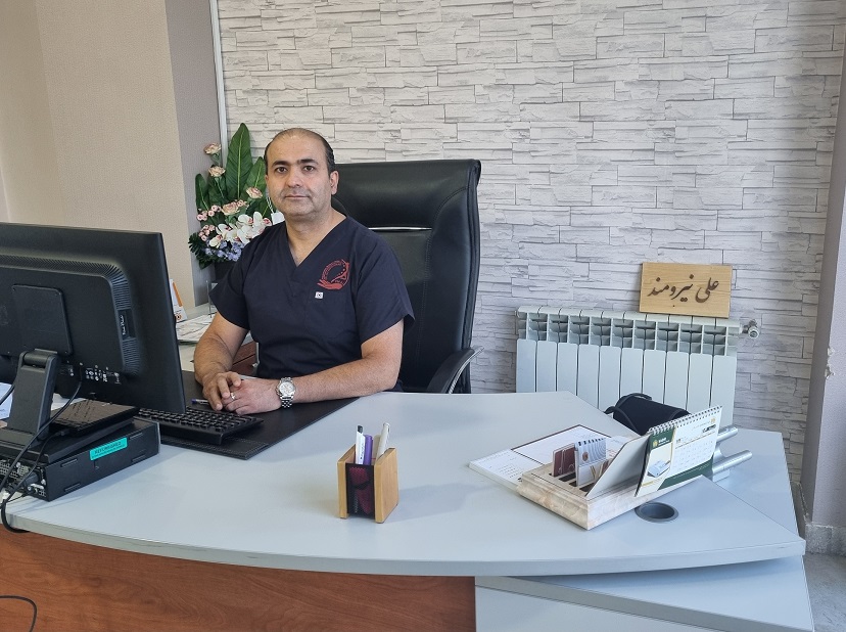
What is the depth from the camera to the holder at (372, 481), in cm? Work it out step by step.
Edge pixels: (352, 446), (352, 517)
Real size across the line of sight ≈ 10.8 cm
Apparent size = 517 - 446 = 71 px
Focal length ≈ 630 px
Distance from the camera = focal length · real size / apparent size = 630 · 10.8 / 71 = 95.8 cm
